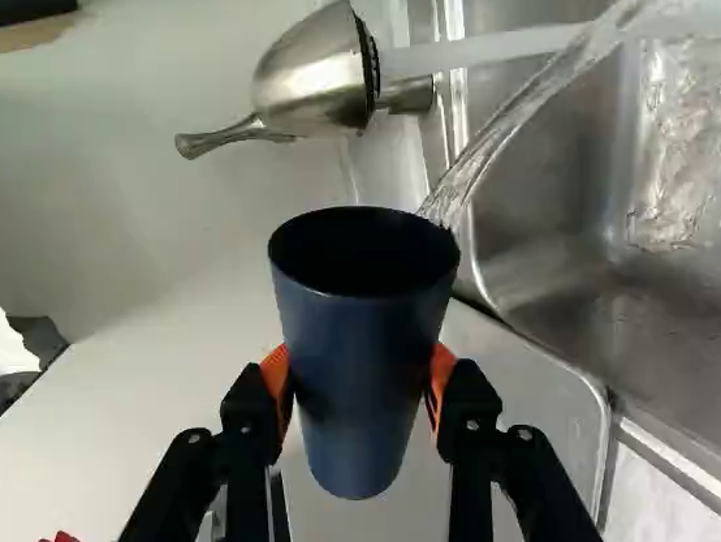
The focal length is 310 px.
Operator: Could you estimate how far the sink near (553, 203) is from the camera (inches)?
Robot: approx. 15 in
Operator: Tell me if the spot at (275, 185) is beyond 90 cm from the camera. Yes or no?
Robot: no
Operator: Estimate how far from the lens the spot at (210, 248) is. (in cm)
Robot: approx. 43 cm
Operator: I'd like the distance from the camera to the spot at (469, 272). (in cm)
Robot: approx. 40 cm
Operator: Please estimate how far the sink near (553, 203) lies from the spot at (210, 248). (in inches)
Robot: approx. 18 in
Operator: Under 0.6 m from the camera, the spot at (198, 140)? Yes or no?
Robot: yes
